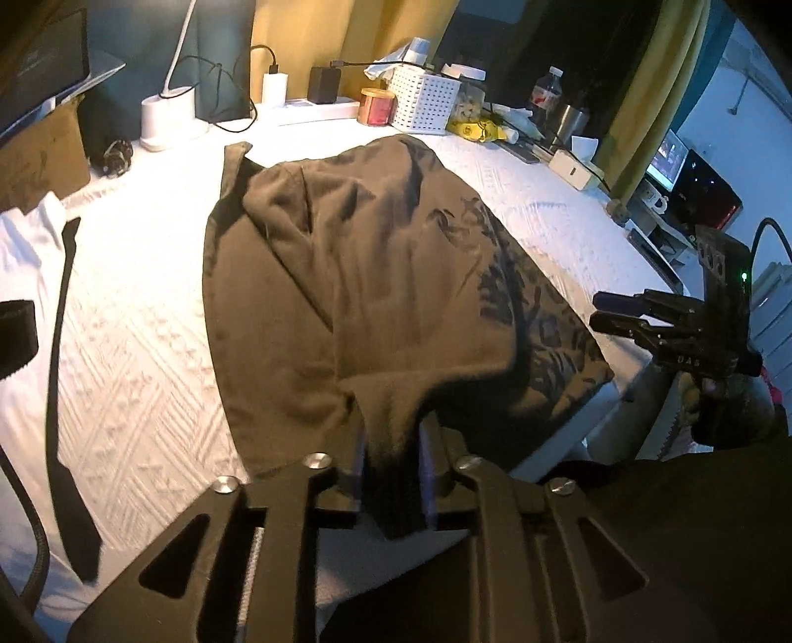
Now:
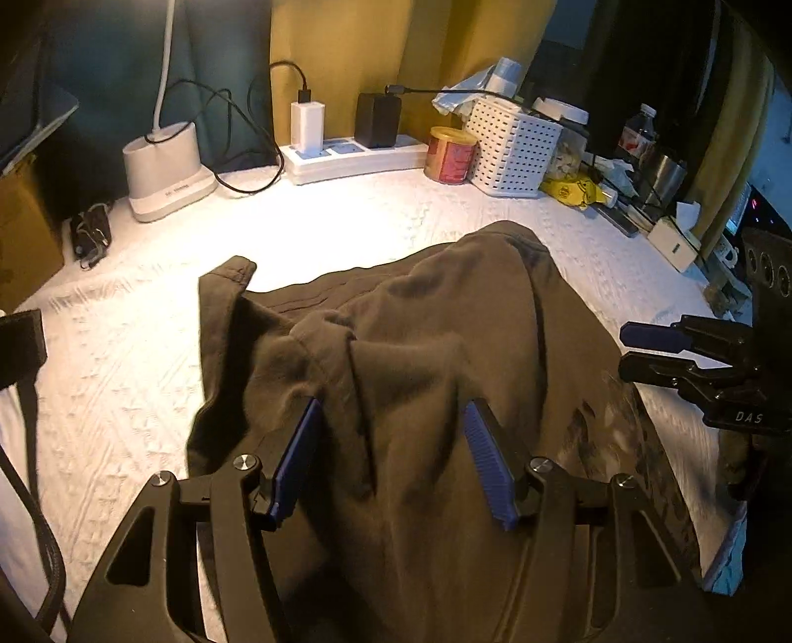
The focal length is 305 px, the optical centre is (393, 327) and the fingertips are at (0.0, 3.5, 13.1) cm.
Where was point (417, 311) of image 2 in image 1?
[339, 169]
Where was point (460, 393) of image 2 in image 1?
[358, 191]
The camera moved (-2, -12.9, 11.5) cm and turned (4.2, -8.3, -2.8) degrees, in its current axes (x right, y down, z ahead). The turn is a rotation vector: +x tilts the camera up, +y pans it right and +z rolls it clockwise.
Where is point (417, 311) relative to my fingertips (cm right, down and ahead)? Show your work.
Same point in image 1: (339, 169)
Lens distortion: too large to triangulate
Estimated depth: about 17.1 cm
Right of the camera = (x - centre x) * depth / focal length = (417 - 393) * 17.1 / 305 = 1.3 cm
Down from the camera = (y - centre y) * depth / focal length = (311 - 327) * 17.1 / 305 = -0.9 cm
Offset = (right, down, depth) - fingertips = (1.3, -0.9, 17.1) - (0.0, 3.5, 13.1) = (1.3, -4.4, 4.0) cm
Is that point where the fingertips would close? no
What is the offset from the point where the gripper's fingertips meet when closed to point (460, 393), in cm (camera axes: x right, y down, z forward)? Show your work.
Same point in image 1: (358, 191)
Lens distortion: too large to triangulate
Estimated depth: about 13.5 cm
Right of the camera = (x - centre x) * depth / focal length = (460 - 393) * 13.5 / 305 = 3.0 cm
Down from the camera = (y - centre y) * depth / focal length = (393 - 327) * 13.5 / 305 = 2.9 cm
Offset = (right, down, depth) - fingertips = (3.0, 2.9, 13.5) - (0.0, 3.5, 13.1) = (3.0, -0.6, 0.4) cm
Is that point where the fingertips would close? maybe
